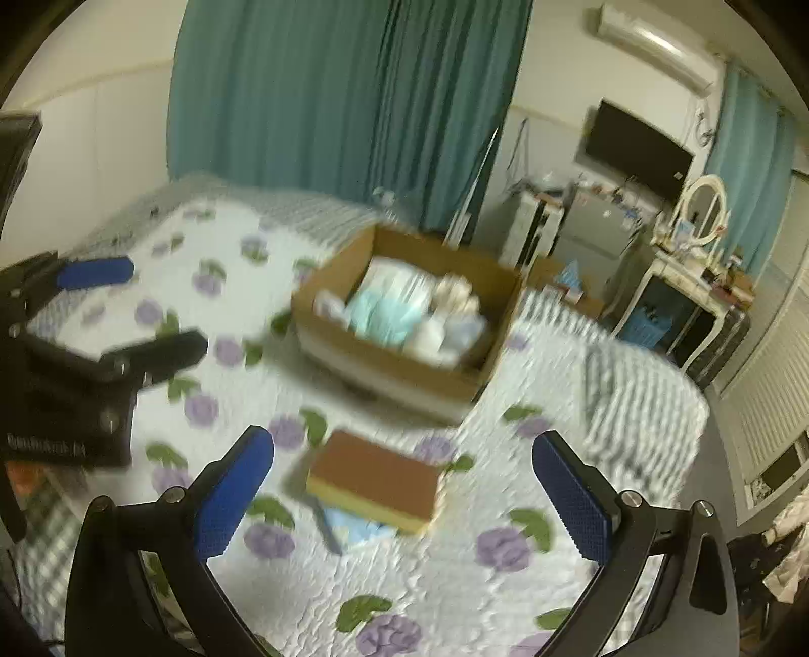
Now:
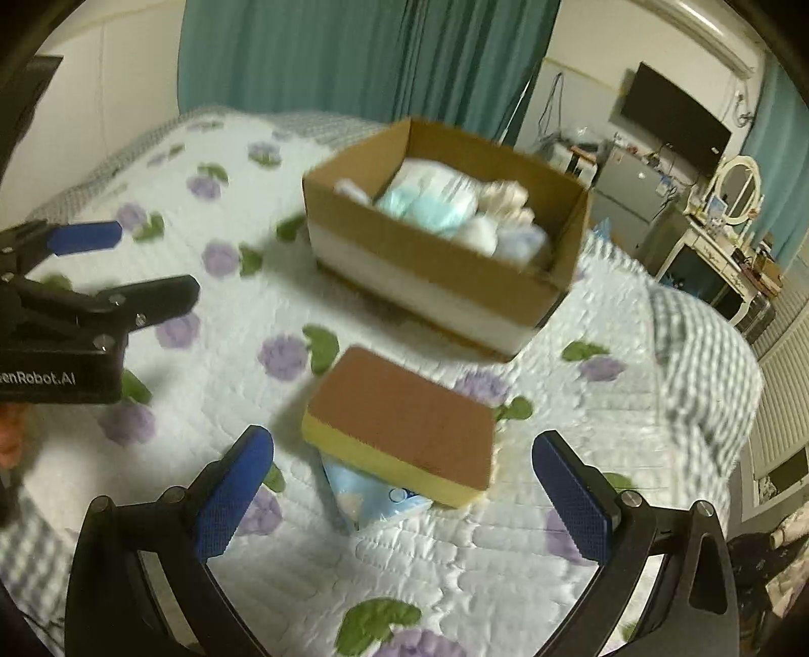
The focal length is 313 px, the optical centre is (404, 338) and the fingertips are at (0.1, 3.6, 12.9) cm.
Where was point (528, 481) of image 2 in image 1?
[464, 514]
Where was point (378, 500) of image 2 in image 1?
[360, 530]
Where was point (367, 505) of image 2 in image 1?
[353, 534]
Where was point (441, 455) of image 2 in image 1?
[402, 499]
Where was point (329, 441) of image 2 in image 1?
[325, 492]
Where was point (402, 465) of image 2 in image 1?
[375, 505]
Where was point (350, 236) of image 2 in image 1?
[329, 343]
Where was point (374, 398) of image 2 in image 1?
[354, 464]
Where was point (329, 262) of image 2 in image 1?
[314, 354]
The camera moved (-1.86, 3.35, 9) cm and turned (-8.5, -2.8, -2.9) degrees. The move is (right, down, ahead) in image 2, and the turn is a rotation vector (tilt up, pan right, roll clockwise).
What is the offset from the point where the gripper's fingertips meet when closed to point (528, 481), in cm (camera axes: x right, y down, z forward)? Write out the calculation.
Match in image 1: (464, 514)
Lens distortion: too large to triangulate
Depth ≈ 16.9 cm
Right of the camera ≈ 7.7 cm
Down from the camera ≈ 8.9 cm
Offset = (right, down, depth) − fingertips = (7.7, 8.9, 16.9) − (0.1, 3.6, 12.9) = (7.6, 5.3, 4.0) cm
Between the fingers? no
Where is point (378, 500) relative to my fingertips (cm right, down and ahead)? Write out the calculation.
Match in image 1: (360, 530)
Lens distortion: too large to triangulate
Depth ≈ 16.2 cm
Right of the camera ≈ -1.5 cm
Down from the camera ≈ 9.3 cm
Offset = (right, down, depth) − fingertips = (-1.5, 9.3, 16.2) − (0.1, 3.6, 12.9) = (-1.6, 5.7, 3.3) cm
Between the fingers? no
